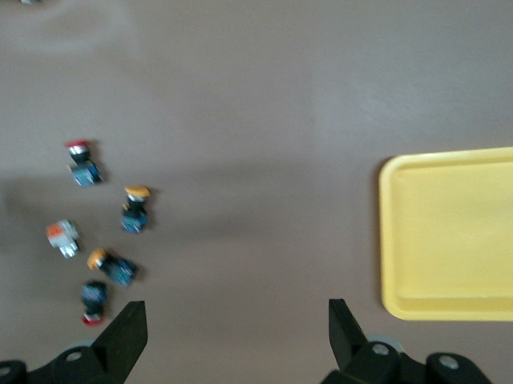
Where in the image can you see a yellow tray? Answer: column 449, row 232
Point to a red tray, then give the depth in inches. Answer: I can't spot any red tray.
